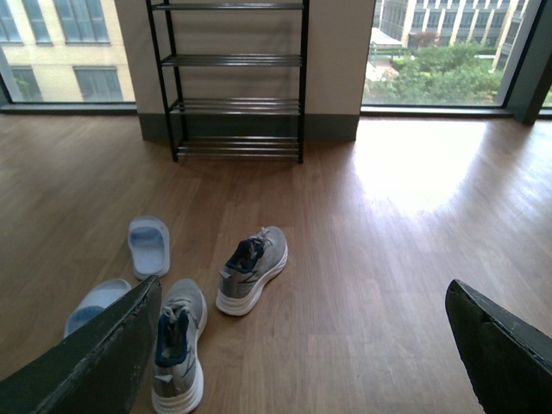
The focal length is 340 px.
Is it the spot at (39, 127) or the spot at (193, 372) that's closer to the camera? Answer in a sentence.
In this photo, of the spot at (39, 127) and the spot at (193, 372), the one closer to the camera is the spot at (193, 372).
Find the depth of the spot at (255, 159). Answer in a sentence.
Looking through the camera, the spot at (255, 159) is about 133 cm away.
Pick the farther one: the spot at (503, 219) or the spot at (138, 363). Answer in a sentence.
Of the two, the spot at (503, 219) and the spot at (138, 363), the farther is the spot at (503, 219).
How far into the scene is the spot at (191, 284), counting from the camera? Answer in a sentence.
The spot at (191, 284) lies at roughly 66 cm from the camera.
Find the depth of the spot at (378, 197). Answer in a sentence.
The spot at (378, 197) appears at a camera distance of 110 cm.
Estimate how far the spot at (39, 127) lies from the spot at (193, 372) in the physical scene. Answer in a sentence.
Taking depth into account, the spot at (193, 372) and the spot at (39, 127) are 163 cm apart.
